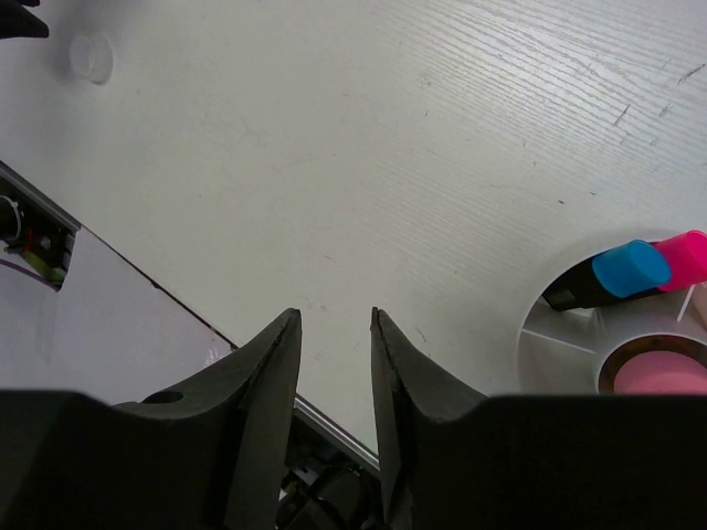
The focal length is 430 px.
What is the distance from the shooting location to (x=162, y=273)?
20.92 inches

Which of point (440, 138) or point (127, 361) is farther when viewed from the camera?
point (127, 361)

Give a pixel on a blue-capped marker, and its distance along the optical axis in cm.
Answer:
(631, 272), 21.7 cm

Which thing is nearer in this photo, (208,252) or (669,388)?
(669,388)

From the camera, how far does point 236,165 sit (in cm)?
45.0

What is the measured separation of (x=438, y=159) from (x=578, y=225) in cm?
12.0

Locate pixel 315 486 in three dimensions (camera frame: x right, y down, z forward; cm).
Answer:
(-3.7, 20.9, 41.8)

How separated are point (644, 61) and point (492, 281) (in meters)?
0.184

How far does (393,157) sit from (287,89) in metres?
0.125

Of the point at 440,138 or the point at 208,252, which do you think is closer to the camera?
the point at 440,138

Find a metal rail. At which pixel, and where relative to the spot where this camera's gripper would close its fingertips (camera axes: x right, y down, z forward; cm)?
[46,201], offset (-43.0, -11.6, 45.9)

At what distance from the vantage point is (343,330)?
43.2cm

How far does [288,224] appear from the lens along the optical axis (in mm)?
436

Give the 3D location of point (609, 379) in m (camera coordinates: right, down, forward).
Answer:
(0.131, 0.055, 0.220)

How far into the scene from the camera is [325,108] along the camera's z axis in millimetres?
395

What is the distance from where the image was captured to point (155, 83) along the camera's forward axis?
1.568 ft

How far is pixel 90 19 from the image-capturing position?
50.2 cm

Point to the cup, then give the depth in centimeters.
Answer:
[552, 342], 26.4 centimeters

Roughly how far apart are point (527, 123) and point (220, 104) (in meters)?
0.301

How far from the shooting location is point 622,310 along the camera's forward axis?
255 mm
